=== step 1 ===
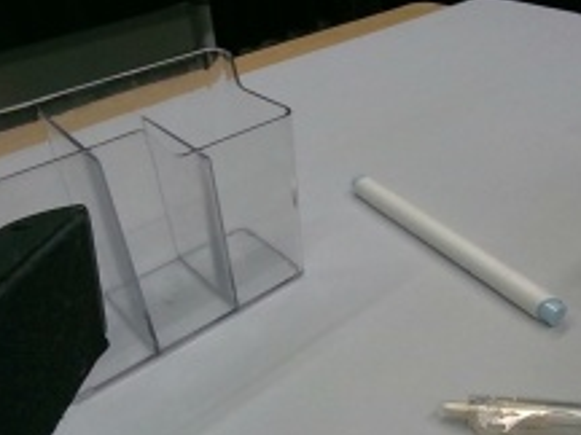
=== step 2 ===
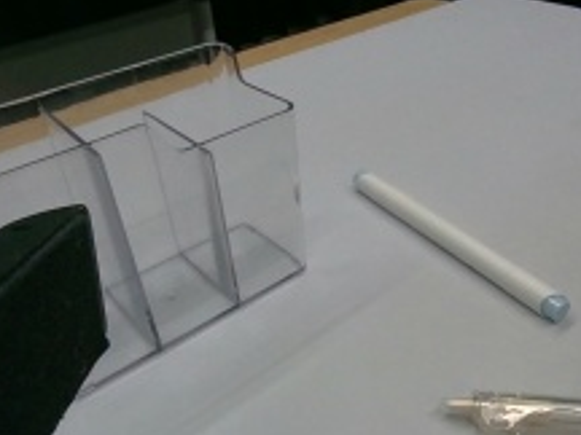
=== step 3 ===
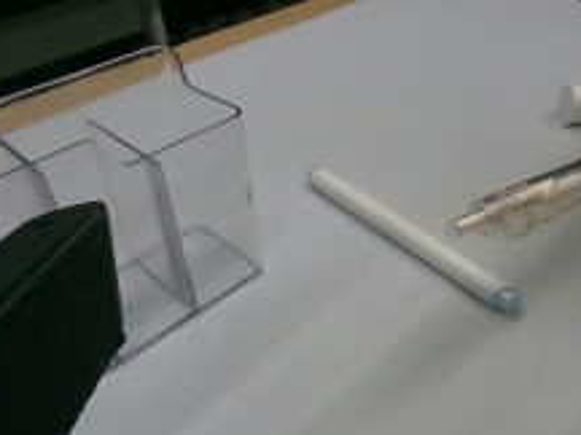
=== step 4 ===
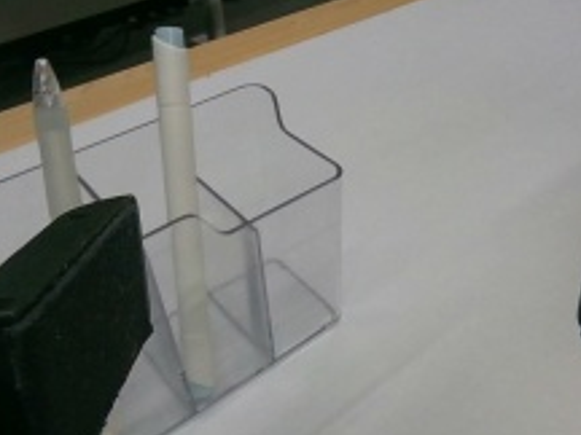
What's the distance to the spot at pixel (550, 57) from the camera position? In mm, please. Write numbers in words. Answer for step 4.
four hundred eighty-one millimetres
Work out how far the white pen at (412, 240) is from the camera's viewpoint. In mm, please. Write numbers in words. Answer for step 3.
two hundred eighty-seven millimetres
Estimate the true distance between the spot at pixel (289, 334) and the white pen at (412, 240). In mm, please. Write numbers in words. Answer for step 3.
seventy-nine millimetres
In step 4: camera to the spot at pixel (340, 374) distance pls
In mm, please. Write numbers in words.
two hundred fifty-six millimetres
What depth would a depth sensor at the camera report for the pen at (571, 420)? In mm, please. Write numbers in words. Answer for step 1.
one hundred ninety-eight millimetres
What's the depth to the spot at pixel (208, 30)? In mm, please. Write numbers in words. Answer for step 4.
one thousand nine hundred eighty-five millimetres
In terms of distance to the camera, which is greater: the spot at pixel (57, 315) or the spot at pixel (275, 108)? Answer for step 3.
the spot at pixel (275, 108)
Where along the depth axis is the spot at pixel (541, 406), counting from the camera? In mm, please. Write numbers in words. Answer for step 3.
two hundred twelve millimetres
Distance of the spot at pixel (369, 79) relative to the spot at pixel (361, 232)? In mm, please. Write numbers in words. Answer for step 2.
two hundred twenty-six millimetres
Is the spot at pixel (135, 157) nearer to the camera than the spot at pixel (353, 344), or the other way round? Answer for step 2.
the spot at pixel (135, 157)
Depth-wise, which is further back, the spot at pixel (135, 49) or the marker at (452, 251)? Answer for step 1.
the spot at pixel (135, 49)
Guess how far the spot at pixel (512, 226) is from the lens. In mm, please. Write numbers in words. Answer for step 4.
three hundred twenty-four millimetres
